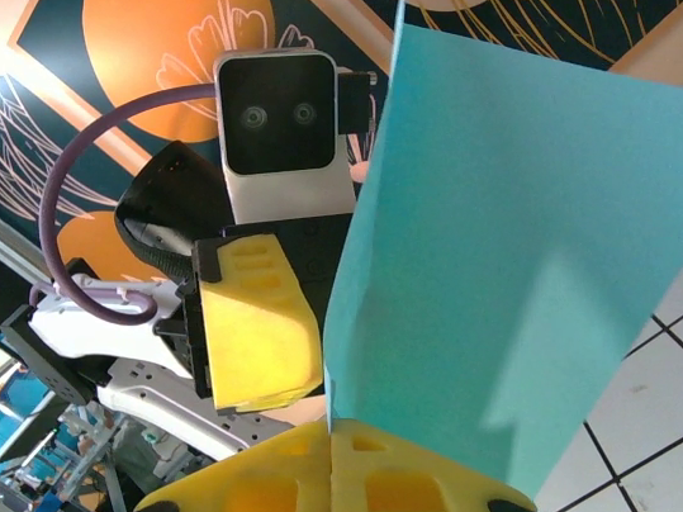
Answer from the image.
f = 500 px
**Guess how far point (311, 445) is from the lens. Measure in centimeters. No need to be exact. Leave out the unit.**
8

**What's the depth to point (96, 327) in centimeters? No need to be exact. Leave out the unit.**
38

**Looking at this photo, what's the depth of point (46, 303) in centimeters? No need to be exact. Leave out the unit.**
42

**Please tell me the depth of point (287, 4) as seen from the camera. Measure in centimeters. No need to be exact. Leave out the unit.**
63

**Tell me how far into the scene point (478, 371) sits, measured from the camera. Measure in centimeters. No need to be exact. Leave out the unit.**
13

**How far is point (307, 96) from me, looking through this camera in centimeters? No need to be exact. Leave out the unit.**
18

